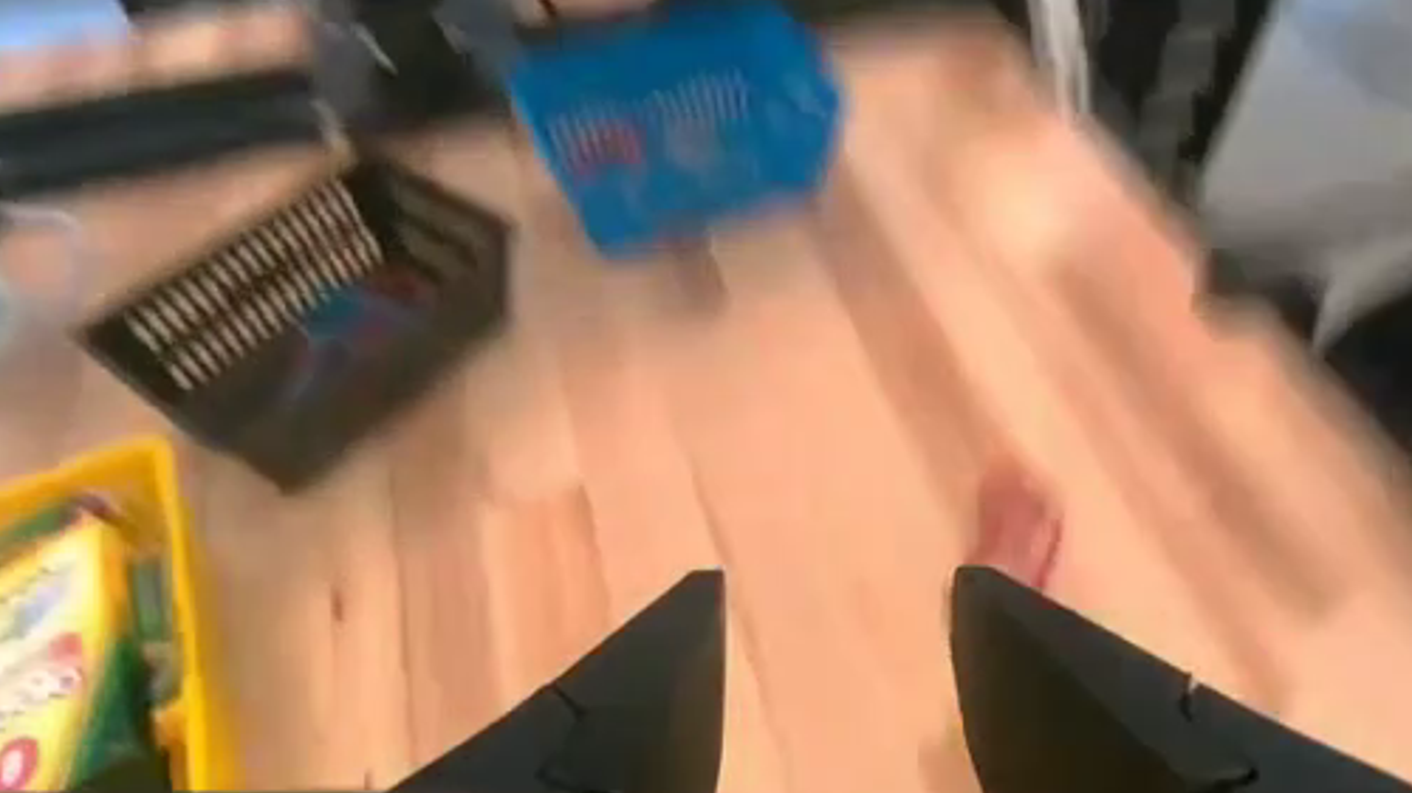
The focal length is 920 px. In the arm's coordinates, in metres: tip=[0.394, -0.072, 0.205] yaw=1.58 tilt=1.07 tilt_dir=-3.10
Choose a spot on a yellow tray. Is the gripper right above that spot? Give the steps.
Yellow tray: pixel (128, 472)
Going straight down, the gripper lands: below the picture
Error right in the picture ~ -0.253 m
Error up in the picture ~ 0.154 m
Picture right, in the arm's axes = (cos(yaw), sin(yaw)) = (cos(1.58), sin(1.58)) = (-0.009, 1.000)
Picture up, in the arm's axes = (-sin(yaw), cos(yaw)) = (-1.000, -0.009)
Move = error right * picture right + error up * picture up = -0.253 * (-0.009, 1.000) + 0.154 * (-1.000, -0.009) = (-0.152, -0.254) m
Goal = tip + move = (0.394, -0.072) + (-0.152, -0.254) = (0.242, -0.326) m
Length of the move = sqrt((-0.152)**2 + (-0.254)**2) = 0.296 m
Lined up (within 0.02 m)? 0.296 >= 0.02, so no
